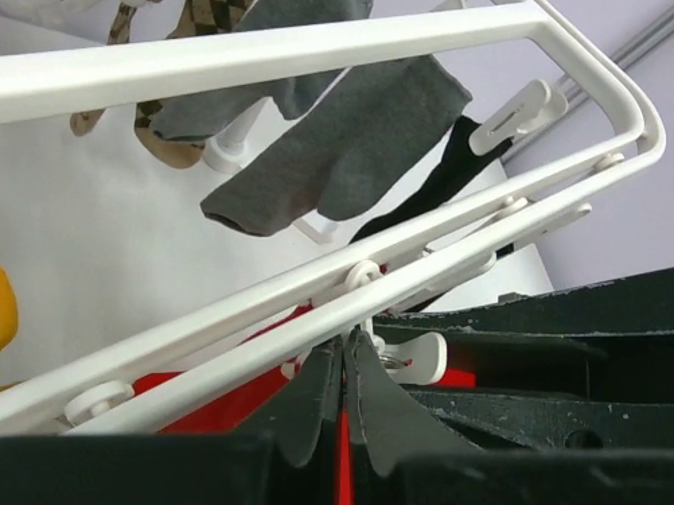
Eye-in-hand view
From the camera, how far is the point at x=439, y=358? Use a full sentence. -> In camera coordinates, the point at x=439, y=358 has a depth of 6.2 in.
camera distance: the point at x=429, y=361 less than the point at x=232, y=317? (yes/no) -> no
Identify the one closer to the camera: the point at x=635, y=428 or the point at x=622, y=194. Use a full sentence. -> Weighing the point at x=635, y=428 against the point at x=622, y=194 for camera distance, the nearer is the point at x=635, y=428.
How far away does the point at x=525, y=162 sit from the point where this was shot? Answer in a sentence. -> The distance from the camera to the point at x=525, y=162 comes out to 42.1 in.
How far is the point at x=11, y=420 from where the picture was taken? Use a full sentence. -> In camera coordinates, the point at x=11, y=420 has a depth of 3.8 in.
